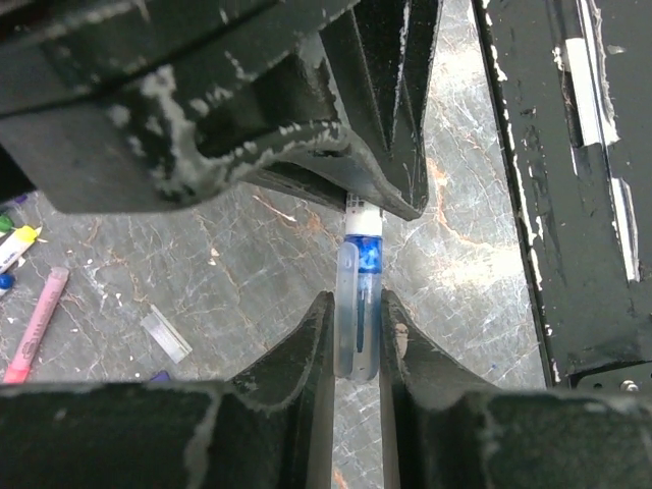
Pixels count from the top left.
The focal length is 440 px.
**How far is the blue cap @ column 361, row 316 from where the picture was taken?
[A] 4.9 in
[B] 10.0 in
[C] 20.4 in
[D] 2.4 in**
[A] 4.9 in

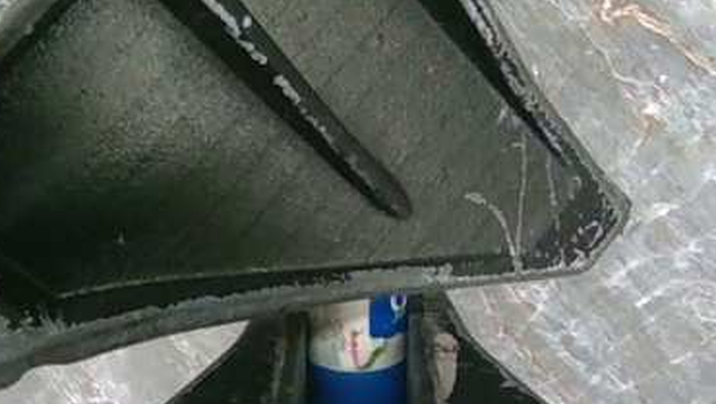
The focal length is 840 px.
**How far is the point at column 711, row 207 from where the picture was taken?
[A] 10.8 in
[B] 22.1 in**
[A] 10.8 in

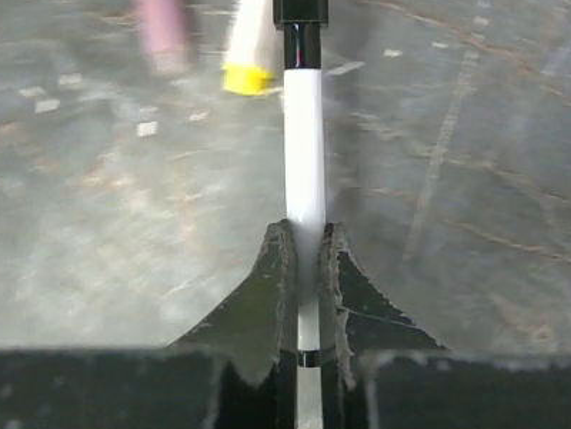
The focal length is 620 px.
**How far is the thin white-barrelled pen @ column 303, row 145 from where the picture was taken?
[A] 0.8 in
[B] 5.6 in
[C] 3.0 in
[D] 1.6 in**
[B] 5.6 in

